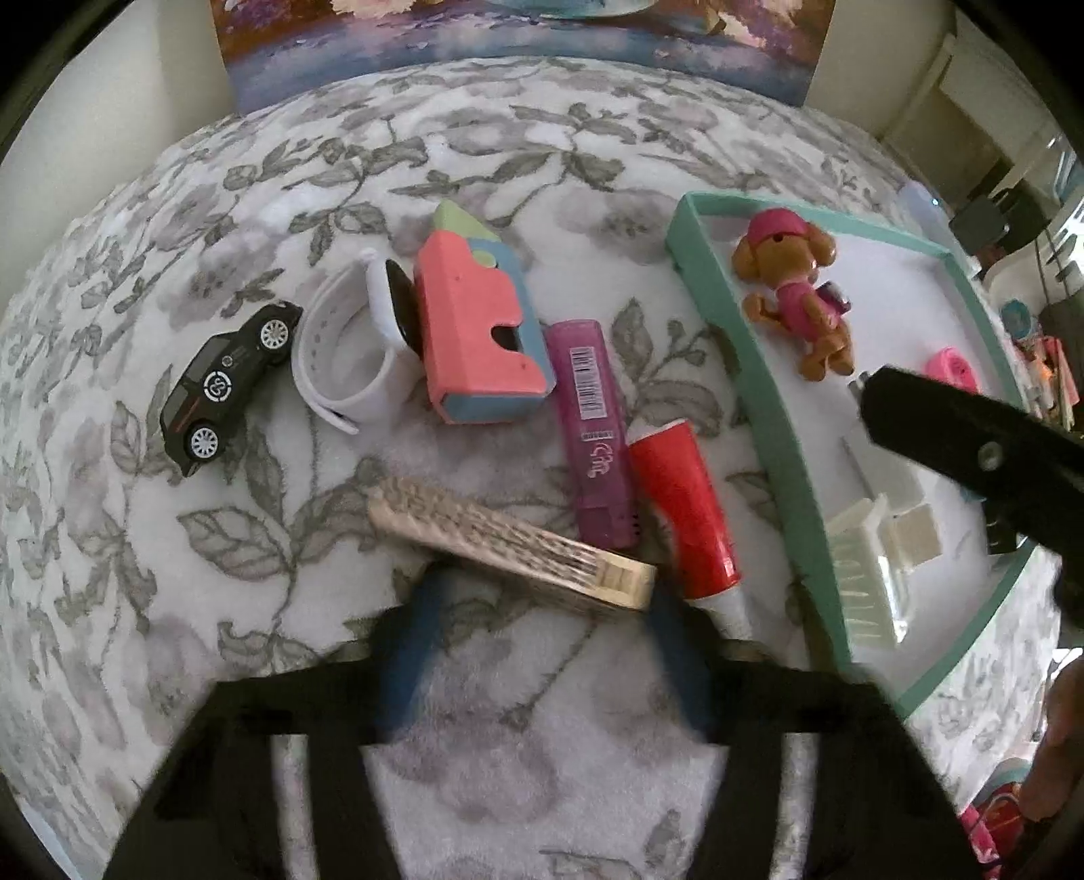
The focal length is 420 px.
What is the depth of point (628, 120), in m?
0.20
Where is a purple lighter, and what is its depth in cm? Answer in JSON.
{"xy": [597, 420], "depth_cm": 12.9}
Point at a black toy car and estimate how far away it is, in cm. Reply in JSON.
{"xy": [224, 386], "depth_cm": 10.6}
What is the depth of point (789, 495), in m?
0.12
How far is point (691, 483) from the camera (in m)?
0.11
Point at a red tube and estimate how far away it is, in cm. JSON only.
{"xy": [677, 501], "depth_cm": 11.3}
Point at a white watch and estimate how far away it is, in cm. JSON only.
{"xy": [345, 358], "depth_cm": 14.0}
